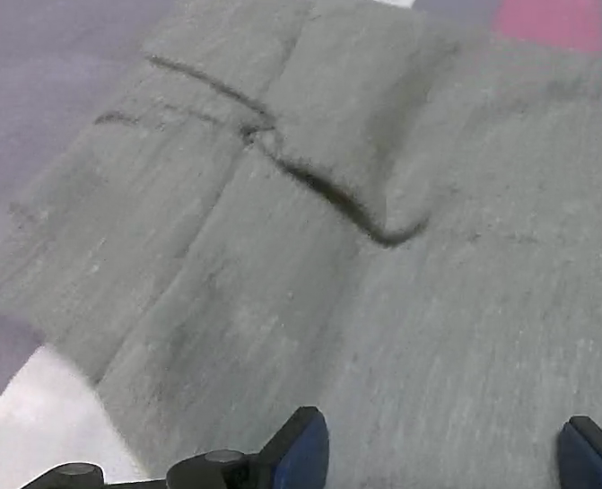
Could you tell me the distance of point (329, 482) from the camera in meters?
0.135

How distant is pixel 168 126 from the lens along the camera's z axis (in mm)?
195

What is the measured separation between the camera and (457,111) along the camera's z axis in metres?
0.220

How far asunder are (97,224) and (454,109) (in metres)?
0.122

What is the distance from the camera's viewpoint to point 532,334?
0.160 m

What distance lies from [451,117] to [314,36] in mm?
58

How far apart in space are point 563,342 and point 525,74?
12.0 centimetres

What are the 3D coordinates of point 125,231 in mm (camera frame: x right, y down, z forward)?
(-46, -4, 171)

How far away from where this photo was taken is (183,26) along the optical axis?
0.749 ft

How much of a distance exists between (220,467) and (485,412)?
72mm

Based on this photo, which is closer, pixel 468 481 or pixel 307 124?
pixel 468 481

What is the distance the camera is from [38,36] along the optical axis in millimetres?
261

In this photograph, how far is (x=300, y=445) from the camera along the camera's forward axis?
0.114 meters

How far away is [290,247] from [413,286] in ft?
0.110

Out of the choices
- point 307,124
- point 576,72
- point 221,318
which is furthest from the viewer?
point 576,72

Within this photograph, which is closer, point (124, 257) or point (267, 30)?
point (124, 257)

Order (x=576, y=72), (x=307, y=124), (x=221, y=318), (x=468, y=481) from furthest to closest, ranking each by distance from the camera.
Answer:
(x=576, y=72), (x=307, y=124), (x=221, y=318), (x=468, y=481)

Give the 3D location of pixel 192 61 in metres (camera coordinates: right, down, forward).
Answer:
(-0.037, -0.059, 0.213)

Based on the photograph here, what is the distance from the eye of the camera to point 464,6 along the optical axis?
277mm

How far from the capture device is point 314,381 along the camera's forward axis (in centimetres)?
15.2

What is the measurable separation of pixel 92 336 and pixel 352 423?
0.212 feet

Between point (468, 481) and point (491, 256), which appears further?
point (491, 256)

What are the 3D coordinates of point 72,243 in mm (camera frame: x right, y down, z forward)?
(-60, -1, 168)
